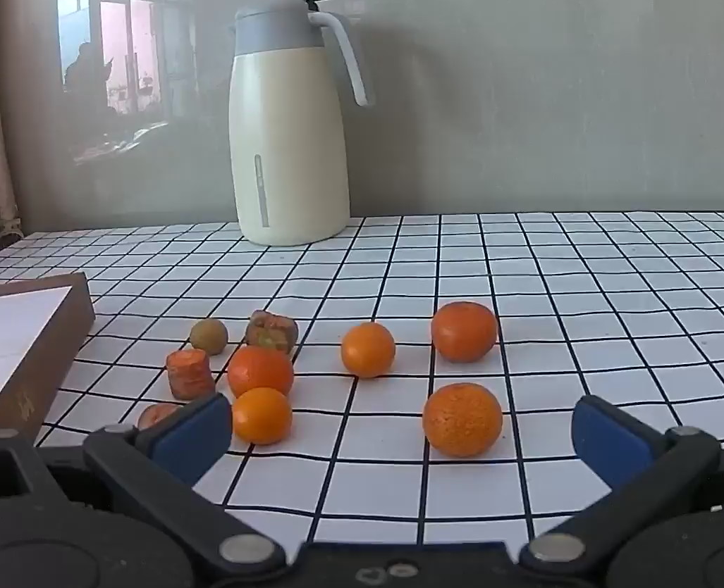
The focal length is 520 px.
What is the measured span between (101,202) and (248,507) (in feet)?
2.242

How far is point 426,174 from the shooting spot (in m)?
0.667

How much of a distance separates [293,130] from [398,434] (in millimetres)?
373

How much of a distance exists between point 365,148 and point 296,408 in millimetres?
442

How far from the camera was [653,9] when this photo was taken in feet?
1.733

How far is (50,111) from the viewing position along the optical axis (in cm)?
71.7

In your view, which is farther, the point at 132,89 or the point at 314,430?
the point at 132,89

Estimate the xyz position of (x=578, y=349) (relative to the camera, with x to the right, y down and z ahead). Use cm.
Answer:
(14.7, 3.9, 33.7)

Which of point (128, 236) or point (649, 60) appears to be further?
point (128, 236)

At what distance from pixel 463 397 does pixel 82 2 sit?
79.7 centimetres

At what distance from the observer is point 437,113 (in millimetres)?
634

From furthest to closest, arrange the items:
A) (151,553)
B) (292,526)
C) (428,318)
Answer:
(428,318)
(292,526)
(151,553)

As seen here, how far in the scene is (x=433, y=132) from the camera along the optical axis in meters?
0.645

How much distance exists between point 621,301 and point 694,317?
0.208ft

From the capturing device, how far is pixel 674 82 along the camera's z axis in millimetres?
560

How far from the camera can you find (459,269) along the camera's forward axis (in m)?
0.486

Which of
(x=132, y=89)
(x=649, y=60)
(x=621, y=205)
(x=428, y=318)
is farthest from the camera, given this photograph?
(x=132, y=89)

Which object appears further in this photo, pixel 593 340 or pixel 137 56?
pixel 137 56

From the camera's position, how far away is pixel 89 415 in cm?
30.9

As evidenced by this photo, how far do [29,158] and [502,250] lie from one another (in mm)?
779

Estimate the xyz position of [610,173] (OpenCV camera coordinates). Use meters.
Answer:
(0.324, -0.158, 0.624)

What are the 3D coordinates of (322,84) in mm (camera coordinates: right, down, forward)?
(-46, -227, 539)

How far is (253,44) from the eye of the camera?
515 mm
